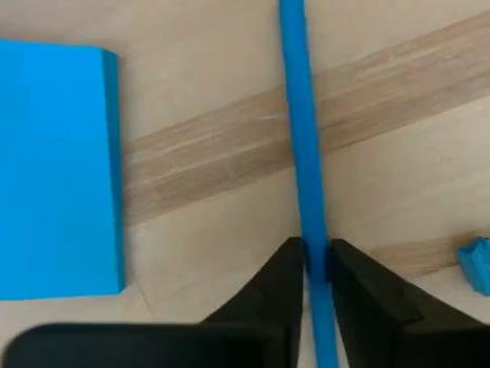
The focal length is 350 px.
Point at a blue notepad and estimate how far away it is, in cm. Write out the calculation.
Pixel: (24, 165)
Edge pixels: (31, 43), (31, 299)
Apparent span = 299 - 43 = 256 px
Physical span ~ 7.5 cm
Distance = focal length * physical span / apparent span = 350 * 7.5 / 256 = 10.3 cm
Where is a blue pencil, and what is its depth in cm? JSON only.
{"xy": [298, 127], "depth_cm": 9.7}
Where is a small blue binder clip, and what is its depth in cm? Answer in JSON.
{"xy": [486, 261], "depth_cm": 9.9}
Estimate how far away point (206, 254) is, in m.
0.110
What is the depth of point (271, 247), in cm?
10.8
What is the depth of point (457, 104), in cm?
9.5
